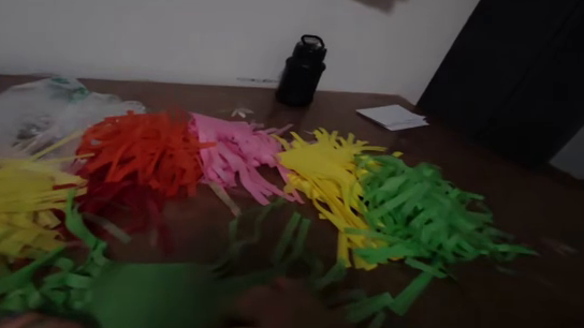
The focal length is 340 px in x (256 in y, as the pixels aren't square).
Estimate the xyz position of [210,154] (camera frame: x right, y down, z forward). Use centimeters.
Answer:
(-11.6, -1.7, 48.8)

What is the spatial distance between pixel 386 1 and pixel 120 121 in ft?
2.291

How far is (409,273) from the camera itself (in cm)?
44.6

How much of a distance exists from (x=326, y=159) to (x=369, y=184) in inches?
3.30

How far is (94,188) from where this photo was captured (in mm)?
381

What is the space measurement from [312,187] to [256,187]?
0.260 feet

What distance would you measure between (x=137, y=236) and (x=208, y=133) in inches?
7.75

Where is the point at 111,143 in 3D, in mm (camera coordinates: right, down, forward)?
(-231, -31, 424)

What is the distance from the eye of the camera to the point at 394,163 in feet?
1.724

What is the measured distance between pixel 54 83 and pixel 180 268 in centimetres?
38.1

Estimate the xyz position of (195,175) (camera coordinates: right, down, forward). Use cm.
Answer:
(-13.0, 2.0, 47.0)

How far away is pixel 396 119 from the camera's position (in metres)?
0.817

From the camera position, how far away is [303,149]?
0.597m

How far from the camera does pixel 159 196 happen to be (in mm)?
430

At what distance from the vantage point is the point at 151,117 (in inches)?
19.07

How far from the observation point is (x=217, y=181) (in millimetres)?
479

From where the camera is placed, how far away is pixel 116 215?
0.396m

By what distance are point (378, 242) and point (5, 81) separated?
1.013 meters
